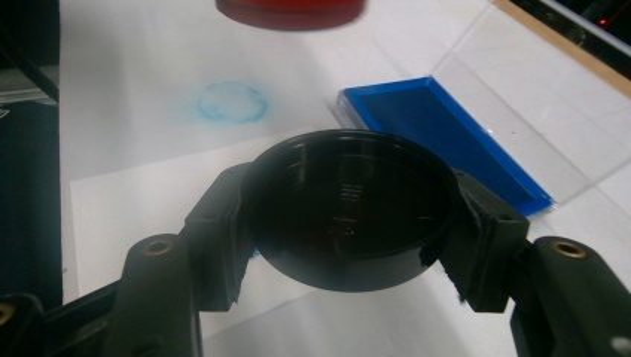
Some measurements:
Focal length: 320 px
- Find the distance between the round black cap @ (x=350, y=213) and the camera.
- 108 millimetres
- What is the depth value of the spot at pixel (x=293, y=295)?
- 155 millimetres
- How far away from the viewer does the spot at pixel (x=125, y=84) sit?
- 227 millimetres
- Check whether the distance from the camera to the spot at pixel (x=26, y=204) is below 300 millimetres. (yes/no)
- Yes
- Tell me the distance from the camera to the spot at pixel (x=596, y=139).
- 279 millimetres
- Say the depth of the spot at pixel (x=433, y=150).
- 214 millimetres
- From this vantage point, how far off is the spot at pixel (x=226, y=289)?
- 73 millimetres
- What's the distance from my viewpoint to the spot at pixel (x=524, y=158)?
- 247 millimetres
